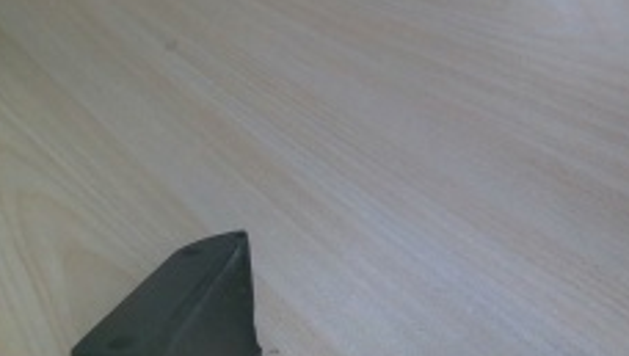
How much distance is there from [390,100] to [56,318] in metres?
0.125

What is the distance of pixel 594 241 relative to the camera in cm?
14.5

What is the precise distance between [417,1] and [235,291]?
169 mm

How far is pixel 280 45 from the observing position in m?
0.243

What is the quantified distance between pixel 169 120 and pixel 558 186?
14.5 centimetres

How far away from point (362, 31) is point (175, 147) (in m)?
0.081

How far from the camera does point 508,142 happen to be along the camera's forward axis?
0.175m

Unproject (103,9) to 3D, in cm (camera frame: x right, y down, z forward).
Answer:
(-9.7, -7.8, 30.9)

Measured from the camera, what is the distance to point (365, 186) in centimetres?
18.4

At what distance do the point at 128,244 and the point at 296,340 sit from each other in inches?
2.89

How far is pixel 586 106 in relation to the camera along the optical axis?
172mm

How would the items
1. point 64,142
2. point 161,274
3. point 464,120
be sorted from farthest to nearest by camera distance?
point 64,142 > point 464,120 > point 161,274

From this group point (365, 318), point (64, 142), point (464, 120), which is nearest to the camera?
point (365, 318)

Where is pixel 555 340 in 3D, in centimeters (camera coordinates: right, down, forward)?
(5.7, 3.9, 13.4)

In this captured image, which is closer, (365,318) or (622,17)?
(365,318)

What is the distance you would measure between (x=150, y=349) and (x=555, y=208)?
121 mm

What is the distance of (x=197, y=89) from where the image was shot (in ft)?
0.799

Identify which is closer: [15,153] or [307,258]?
[307,258]

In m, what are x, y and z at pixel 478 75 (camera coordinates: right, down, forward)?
(0.054, -0.034, 0.196)

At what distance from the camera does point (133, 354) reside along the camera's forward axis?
0.067 meters

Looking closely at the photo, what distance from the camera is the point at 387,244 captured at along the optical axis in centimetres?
16.8

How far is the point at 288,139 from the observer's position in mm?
209

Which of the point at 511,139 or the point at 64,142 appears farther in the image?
the point at 64,142
